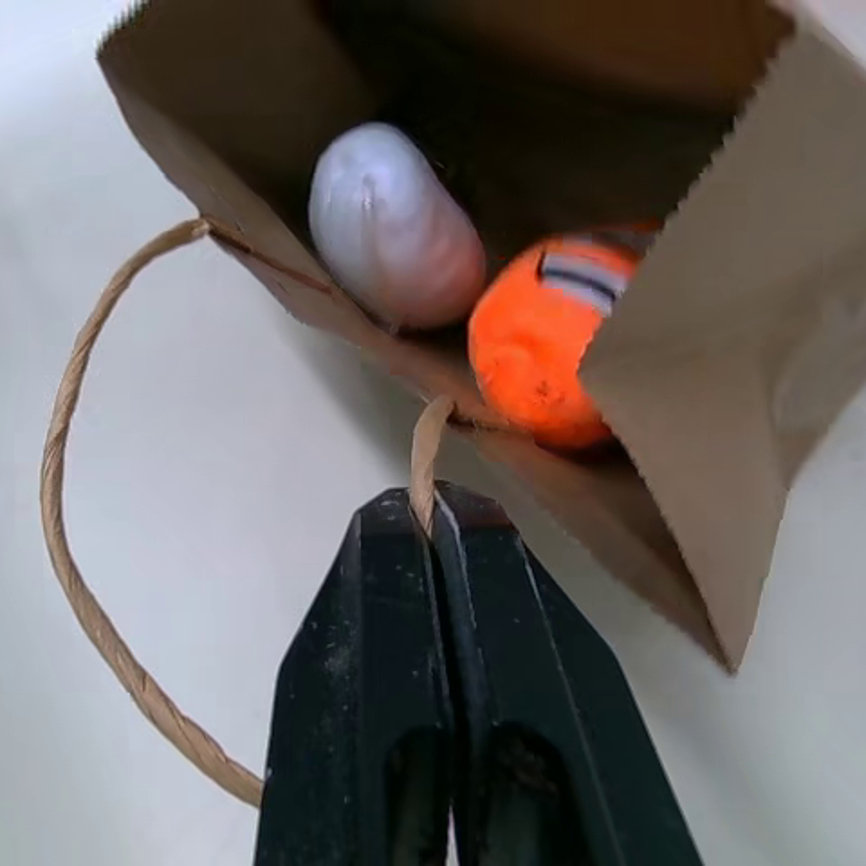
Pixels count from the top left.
**Question:** Is the white egg plush at (394, 239)'s width under 0.9 inches? (yes/no)
**Answer:** no

**Question:** How long is the white egg plush at (394, 239), in inches? Just the number.
**Answer:** 2.5

**Question:** Any idea how far the orange carrot plush at (534, 323) is from the white egg plush at (394, 239), in inches? Just the number.
**Answer:** 1.8

